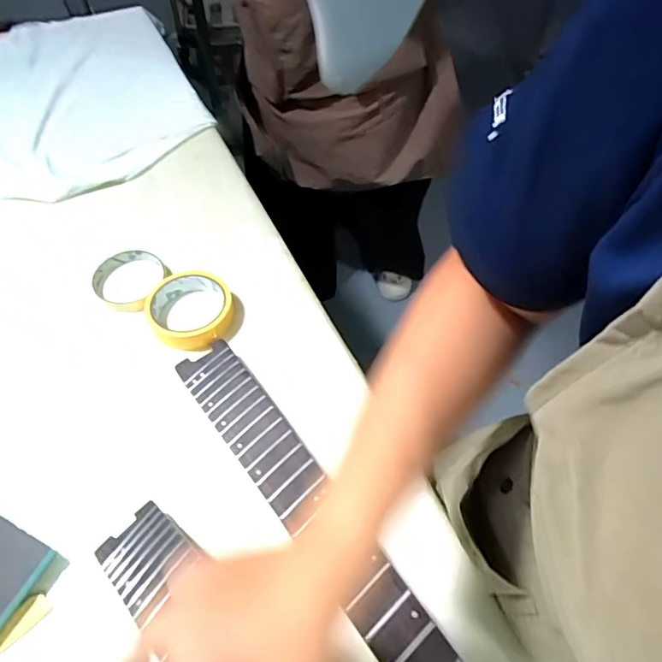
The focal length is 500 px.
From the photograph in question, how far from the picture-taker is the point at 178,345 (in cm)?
51.8

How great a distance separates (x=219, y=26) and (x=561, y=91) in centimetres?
226.4

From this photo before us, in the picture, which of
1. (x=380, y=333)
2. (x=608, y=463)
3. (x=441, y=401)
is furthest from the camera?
(x=380, y=333)

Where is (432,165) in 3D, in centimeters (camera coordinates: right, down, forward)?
(21.5, -35.0, 105.4)

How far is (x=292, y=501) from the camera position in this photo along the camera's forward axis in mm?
410

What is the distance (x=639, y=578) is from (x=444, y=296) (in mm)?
187

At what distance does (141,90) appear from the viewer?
78.9 cm

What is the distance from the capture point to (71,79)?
0.788 metres

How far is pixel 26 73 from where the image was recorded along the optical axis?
82.4cm

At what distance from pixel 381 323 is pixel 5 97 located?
1044 mm

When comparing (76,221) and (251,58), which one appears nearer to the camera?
(76,221)

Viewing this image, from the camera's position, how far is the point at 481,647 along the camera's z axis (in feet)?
1.257

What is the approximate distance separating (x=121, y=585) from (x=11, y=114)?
71.4 cm

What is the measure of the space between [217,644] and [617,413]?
196 mm

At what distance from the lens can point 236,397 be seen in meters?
0.467

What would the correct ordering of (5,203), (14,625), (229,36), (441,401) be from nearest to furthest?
(441,401) → (14,625) → (5,203) → (229,36)

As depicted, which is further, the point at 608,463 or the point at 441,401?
the point at 441,401

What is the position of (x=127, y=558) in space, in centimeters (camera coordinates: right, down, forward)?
(-15.2, 17.0, 37.2)

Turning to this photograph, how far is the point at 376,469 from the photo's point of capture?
0.289m

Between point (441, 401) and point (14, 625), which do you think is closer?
point (441, 401)

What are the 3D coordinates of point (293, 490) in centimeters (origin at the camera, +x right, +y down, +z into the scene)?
(-3.1, 13.3, 41.5)

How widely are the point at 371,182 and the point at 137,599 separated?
3.021 ft

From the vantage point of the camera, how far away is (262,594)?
240mm
